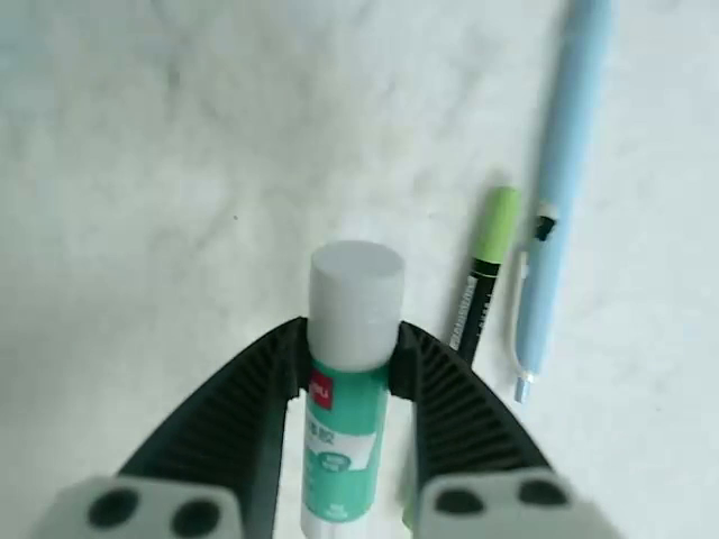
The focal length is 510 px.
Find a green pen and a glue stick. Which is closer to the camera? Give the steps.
Green pen: pixel (483, 270), depth ~ 18.5 cm
Glue stick: pixel (356, 294), depth ~ 11.7 cm
Compare the depths: 11.7 < 18.5
Answer: glue stick
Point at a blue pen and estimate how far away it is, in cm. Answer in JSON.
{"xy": [556, 191], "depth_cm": 18.0}
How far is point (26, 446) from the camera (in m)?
0.199
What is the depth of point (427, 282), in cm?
18.8
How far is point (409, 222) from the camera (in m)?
0.182
